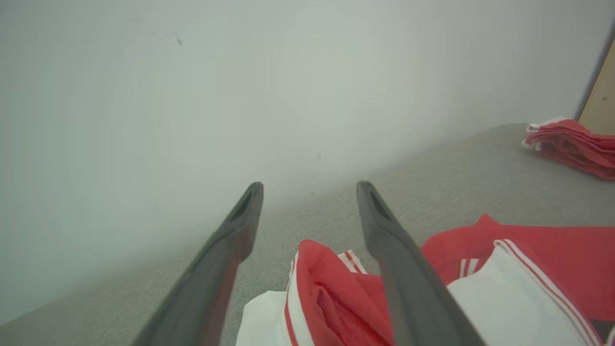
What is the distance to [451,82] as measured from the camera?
558 mm

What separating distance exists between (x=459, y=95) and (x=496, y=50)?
0.15m

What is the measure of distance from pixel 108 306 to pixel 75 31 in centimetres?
32.5

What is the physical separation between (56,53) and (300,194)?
1.405 feet

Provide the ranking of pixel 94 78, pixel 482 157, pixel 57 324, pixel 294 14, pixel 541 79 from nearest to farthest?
pixel 57 324, pixel 94 78, pixel 294 14, pixel 482 157, pixel 541 79

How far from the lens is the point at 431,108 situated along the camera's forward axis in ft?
1.86

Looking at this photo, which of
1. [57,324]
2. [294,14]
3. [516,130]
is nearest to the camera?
[57,324]

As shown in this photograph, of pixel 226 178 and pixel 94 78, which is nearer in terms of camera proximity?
pixel 94 78

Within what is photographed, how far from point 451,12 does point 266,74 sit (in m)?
0.42

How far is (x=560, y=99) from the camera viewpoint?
0.84 m

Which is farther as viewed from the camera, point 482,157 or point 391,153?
point 391,153

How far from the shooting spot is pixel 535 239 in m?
0.21

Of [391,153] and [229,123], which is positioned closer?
[229,123]

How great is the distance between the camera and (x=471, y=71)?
570mm

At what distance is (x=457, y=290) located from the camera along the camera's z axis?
17.8cm

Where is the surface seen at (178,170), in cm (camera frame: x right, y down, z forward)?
(-21.3, 0.6, 38.3)

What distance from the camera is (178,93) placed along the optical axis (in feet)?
1.11

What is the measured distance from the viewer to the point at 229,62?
348 millimetres

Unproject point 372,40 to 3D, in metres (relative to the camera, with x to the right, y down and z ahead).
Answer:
(0.120, -0.235, 0.428)

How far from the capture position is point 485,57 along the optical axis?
0.57m

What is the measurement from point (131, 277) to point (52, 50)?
0.962 feet

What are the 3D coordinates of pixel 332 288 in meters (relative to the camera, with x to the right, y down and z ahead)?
(0.020, 0.093, 0.178)

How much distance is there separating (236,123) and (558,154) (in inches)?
20.81
